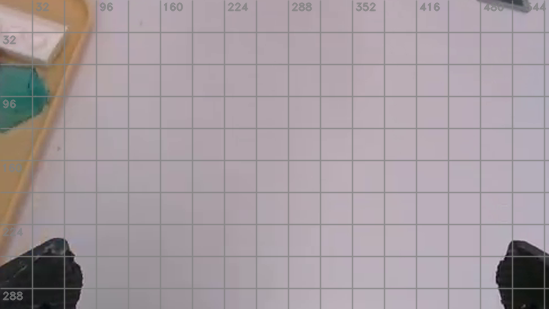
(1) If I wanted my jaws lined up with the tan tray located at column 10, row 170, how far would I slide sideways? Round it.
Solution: left by 17cm
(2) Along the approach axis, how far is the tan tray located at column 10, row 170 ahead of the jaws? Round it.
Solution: 15cm
